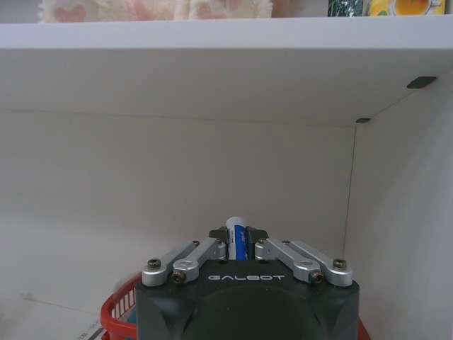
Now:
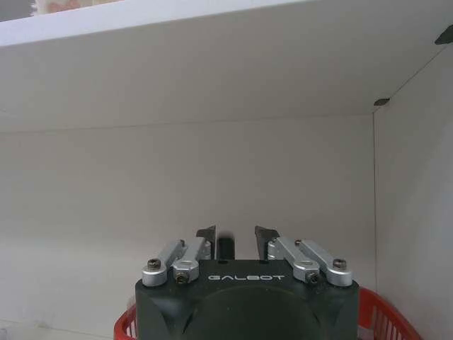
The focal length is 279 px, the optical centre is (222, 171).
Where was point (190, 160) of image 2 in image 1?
[181, 154]
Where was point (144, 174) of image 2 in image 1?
[136, 164]
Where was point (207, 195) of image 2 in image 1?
[195, 189]
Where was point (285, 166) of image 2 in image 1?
[270, 169]
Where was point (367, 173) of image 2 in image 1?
[344, 181]
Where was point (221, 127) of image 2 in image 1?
[213, 125]
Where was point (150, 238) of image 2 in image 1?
[138, 225]
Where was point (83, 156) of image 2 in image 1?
[76, 141]
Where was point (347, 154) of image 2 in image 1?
[327, 162]
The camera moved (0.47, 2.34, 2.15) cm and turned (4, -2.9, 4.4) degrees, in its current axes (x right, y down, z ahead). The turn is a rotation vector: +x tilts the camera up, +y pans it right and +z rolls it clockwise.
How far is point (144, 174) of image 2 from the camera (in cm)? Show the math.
Same point in image 1: (136, 164)
Lens distortion: small
Without the rotation = (136, 164) rotated by (-4, 2.9, -4.4) degrees = (152, 189)
Disparity in y = 189 - 174 = 15 px
Pixels from centre = 189 - 171 = 18 px
Depth = (focal length * move down - pixels from centre * move ahead) / disparity = (279 * 2.34 - 18 * 2.15) / 15 = (652.86 - 38.7) / 15 = 614.16 / 15 = 40.9 cm
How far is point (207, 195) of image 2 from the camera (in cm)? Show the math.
Same point in image 1: (195, 189)
Lens distortion: small
Without the rotation = (195, 189) rotated by (-4, 2.9, -4.4) degrees = (211, 210)
Disparity in y = 210 - 195 = 15 px
Pixels from centre = 210 - 171 = 39 px
Depth = (focal length * move down - pixels from centre * move ahead) / disparity = (279 * 2.34 - 39 * 2.15) / 15 = (652.86 - 83.85) / 15 = 569.01 / 15 = 37.9 cm
